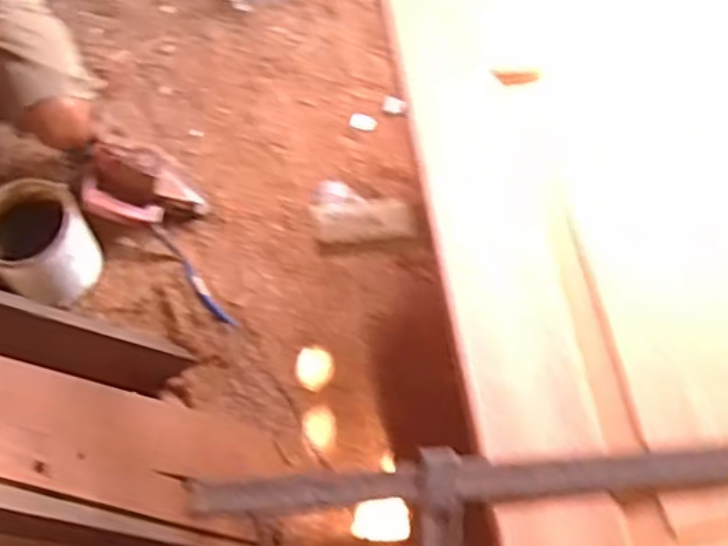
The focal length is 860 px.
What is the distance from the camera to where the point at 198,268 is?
1.678 meters

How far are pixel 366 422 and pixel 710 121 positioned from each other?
841 mm

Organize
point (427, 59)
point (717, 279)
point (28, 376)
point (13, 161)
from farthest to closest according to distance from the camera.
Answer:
point (13, 161) > point (28, 376) > point (427, 59) > point (717, 279)

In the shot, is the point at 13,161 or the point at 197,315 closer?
the point at 197,315

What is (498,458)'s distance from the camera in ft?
2.317

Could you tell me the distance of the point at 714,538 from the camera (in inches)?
27.24

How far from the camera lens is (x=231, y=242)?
1.712 meters

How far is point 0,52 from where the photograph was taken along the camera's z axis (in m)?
1.505

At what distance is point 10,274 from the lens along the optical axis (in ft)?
4.939

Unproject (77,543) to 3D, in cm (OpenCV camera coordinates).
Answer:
(-32.0, 30.3, 95.5)

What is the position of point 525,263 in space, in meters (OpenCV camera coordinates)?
(0.151, -0.009, 0.813)

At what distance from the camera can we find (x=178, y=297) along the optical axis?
162.4 cm

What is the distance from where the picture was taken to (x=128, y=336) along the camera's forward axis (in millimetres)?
1540

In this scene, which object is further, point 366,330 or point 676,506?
point 366,330

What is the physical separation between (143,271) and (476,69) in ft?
3.240

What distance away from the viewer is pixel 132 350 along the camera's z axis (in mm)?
1435

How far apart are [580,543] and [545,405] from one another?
11.7cm

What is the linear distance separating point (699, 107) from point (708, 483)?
417mm

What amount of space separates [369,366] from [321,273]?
8.85 inches

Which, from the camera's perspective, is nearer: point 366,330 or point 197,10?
point 366,330

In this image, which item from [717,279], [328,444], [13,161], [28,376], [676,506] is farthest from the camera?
[13,161]

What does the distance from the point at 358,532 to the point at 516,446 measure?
0.796 meters

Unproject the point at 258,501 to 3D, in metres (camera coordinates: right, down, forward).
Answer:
(-0.084, 0.181, 0.681)
